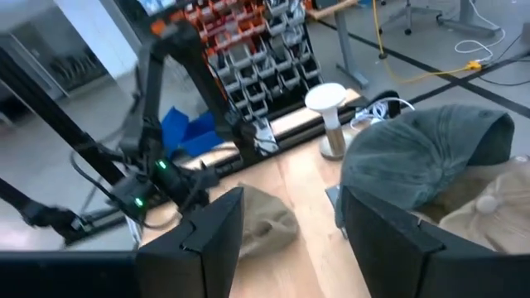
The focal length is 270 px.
Relative to where the gripper currently aims, the tan hat at (490,222) lies 7.4 inches to the right and 3.3 inches down.
In the pointing direction, the distance still to close between the jaws and the tan hat at (490,222) is 4.0 inches.
